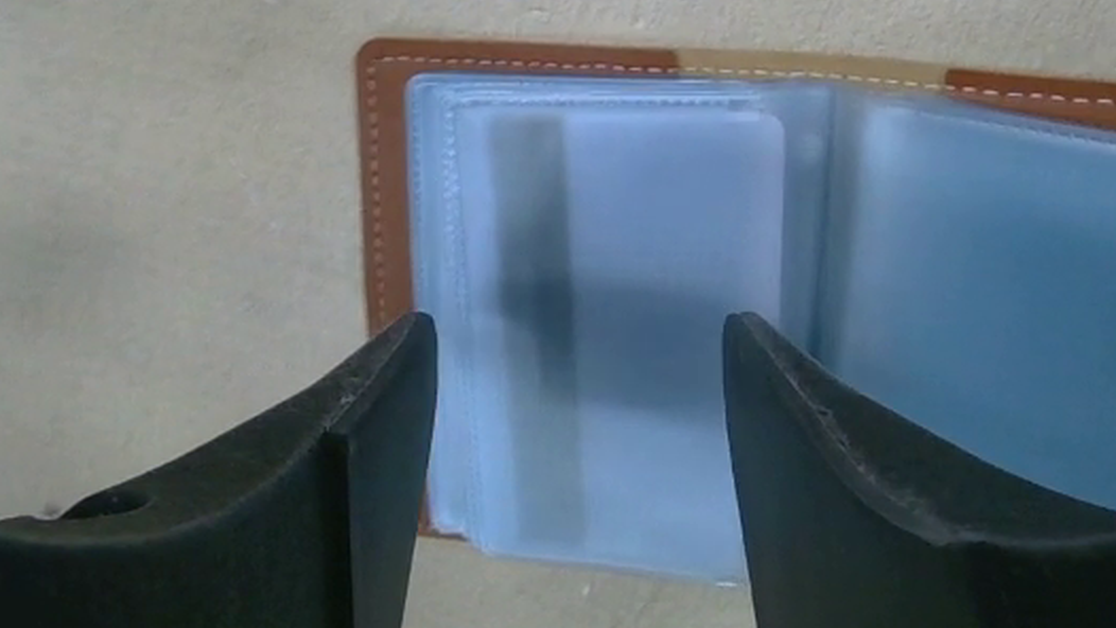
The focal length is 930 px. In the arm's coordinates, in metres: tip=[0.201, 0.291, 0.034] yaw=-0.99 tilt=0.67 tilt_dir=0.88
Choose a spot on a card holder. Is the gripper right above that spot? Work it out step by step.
Card holder: at (991, 249)
Going straight down, the gripper lands at: (602, 296)
Error right in the image ~ 0.065 m
Error up in the image ~ 0.013 m
Image right, in the arm's axes = (cos(yaw), sin(yaw)) = (cos(-0.99), sin(-0.99)) = (0.549, -0.836)
Image up, in the arm's axes = (-sin(yaw), cos(yaw)) = (0.836, 0.549)
Move = error right * image right + error up * image up = 0.065 * (0.549, -0.836) + 0.013 * (0.836, 0.549) = (0.047, -0.047) m
Goal = tip + move = (0.201, 0.291) + (0.047, -0.047) = (0.248, 0.244) m
Distance to move = sqrt(0.047**2 + (-0.047)**2) = 0.066 m
Lined up (within 0.02 m)? 0.066 >= 0.02, so no
